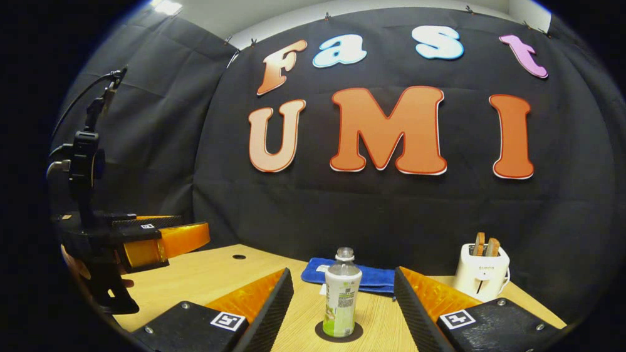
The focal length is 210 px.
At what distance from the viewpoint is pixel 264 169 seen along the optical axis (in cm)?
69.0

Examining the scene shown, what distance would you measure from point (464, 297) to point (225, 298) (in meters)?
0.141

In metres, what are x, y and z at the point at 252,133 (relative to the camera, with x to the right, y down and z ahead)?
(-0.236, -0.188, 0.736)

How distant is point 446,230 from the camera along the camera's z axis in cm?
41.5

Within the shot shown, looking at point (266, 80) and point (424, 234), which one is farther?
point (266, 80)

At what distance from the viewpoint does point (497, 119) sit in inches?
13.76

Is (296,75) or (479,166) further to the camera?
(296,75)

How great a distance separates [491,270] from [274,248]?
0.650m

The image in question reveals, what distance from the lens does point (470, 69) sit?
0.388 m

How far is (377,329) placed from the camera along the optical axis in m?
0.244

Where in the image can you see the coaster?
(340, 339)

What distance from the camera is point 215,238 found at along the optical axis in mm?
734

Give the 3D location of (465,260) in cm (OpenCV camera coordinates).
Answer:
(29.4, 18.9, 27.2)

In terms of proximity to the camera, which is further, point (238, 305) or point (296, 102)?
point (296, 102)

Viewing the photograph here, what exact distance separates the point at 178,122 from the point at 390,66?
2.923 ft

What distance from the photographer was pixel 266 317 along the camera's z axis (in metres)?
0.079

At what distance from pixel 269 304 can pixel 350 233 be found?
1.562ft

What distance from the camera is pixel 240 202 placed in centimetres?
74.3
